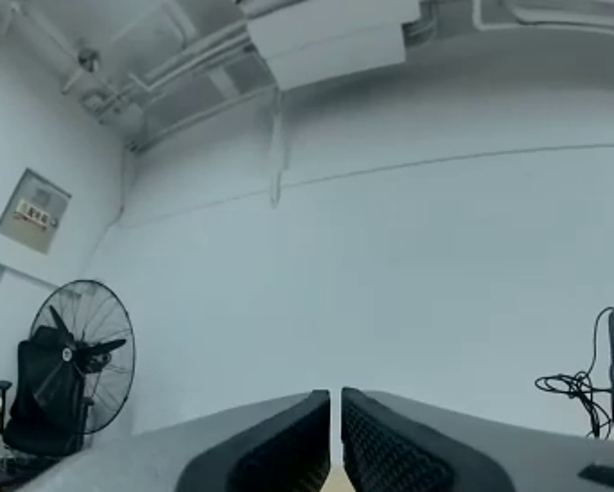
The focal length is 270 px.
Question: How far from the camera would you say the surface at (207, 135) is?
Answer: It's about 85.8 in away.

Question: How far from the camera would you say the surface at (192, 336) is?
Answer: It's about 53.3 in away.

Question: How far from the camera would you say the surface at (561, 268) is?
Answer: It's about 32.7 in away.

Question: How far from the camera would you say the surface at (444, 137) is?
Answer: It's about 51.4 in away.

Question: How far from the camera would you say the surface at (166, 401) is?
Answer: It's about 49.1 in away.

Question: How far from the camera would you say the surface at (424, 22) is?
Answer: It's about 48.9 in away.

